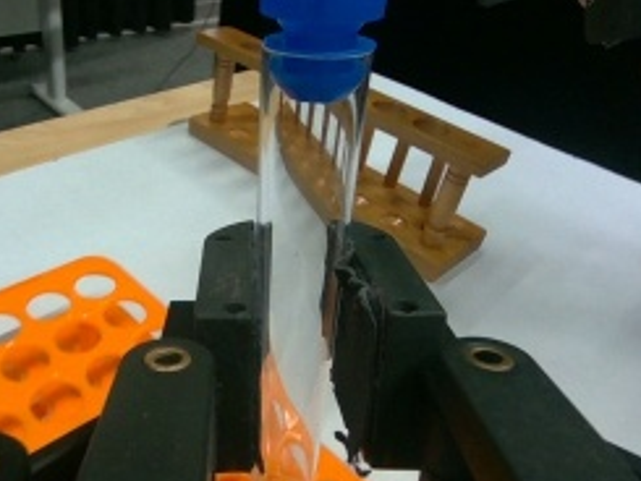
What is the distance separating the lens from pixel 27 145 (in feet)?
1.46

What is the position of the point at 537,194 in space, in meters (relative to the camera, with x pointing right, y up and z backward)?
(0.178, 0.038, -0.502)

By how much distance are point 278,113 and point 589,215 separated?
18.77 inches

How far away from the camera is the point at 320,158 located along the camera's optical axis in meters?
0.07

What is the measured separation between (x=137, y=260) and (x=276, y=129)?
282 mm

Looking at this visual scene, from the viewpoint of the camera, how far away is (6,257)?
30.7 centimetres

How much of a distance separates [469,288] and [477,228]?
53 millimetres

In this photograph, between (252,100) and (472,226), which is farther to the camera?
(252,100)

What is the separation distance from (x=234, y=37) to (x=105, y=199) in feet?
0.52

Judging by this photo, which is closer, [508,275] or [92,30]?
[508,275]

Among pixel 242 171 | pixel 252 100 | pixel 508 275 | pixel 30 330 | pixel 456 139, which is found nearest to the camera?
pixel 30 330

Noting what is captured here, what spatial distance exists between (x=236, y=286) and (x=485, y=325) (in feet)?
0.98

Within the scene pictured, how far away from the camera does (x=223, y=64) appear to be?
17.15 inches

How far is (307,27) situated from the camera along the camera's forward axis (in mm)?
62

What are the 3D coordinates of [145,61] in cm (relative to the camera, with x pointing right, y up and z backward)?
(-71.1, 72.7, -223.8)

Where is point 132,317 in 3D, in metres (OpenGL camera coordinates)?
(-0.082, -0.034, -0.238)

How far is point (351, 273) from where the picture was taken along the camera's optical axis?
78 millimetres

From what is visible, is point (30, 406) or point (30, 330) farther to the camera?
point (30, 330)

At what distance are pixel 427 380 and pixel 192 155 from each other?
40.2 cm

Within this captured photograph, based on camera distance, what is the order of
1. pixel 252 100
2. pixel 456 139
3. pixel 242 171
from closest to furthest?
1. pixel 456 139
2. pixel 242 171
3. pixel 252 100

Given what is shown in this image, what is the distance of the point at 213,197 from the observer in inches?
15.82

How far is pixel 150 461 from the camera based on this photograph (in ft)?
0.15

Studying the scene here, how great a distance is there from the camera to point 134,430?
0.05 metres
